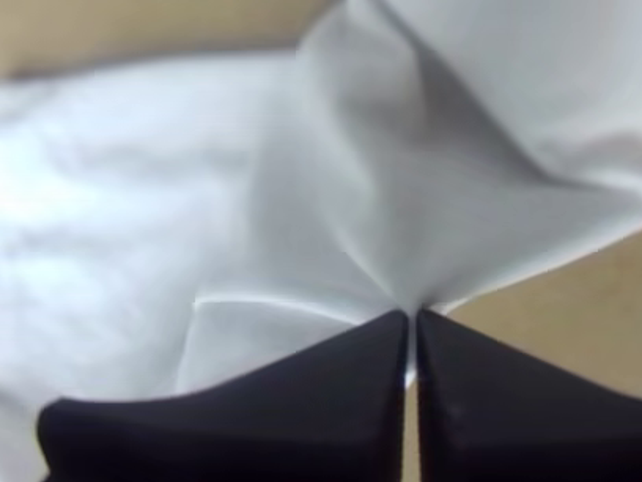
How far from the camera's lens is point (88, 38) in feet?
0.71

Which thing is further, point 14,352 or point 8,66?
point 8,66

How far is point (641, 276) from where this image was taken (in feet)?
0.66

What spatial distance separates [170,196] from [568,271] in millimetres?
158

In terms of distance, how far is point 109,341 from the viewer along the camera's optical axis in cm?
18.7

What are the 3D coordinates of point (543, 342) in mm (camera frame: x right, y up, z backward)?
(83, -40, -192)

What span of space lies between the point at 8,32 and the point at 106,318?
0.15 metres

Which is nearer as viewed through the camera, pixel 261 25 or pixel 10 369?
pixel 10 369

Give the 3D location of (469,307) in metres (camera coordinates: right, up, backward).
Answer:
(0.054, -0.025, -0.195)

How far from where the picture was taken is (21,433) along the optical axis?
17.6 centimetres

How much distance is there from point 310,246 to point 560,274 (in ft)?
0.32

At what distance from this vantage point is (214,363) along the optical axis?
18.6 cm

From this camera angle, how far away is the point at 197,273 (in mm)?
194

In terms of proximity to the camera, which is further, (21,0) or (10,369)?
(21,0)

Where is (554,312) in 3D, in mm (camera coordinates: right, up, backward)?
(89, -29, -195)

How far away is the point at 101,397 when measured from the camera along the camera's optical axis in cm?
18.0

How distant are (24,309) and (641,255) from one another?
252 millimetres

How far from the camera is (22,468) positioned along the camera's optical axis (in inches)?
6.78

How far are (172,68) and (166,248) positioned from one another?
76 mm

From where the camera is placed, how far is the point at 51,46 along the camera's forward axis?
216 mm

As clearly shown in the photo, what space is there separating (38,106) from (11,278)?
0.07m
